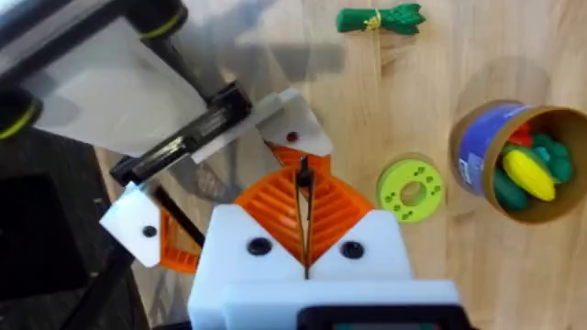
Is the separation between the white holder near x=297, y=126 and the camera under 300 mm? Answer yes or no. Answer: Yes
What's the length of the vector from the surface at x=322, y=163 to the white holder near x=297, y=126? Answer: About 37 mm
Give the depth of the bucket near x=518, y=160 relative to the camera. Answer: About 374 mm
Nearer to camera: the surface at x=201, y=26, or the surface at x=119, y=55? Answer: The surface at x=119, y=55
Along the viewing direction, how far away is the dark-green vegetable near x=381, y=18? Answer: About 381 mm
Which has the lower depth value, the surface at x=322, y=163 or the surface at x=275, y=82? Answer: The surface at x=322, y=163
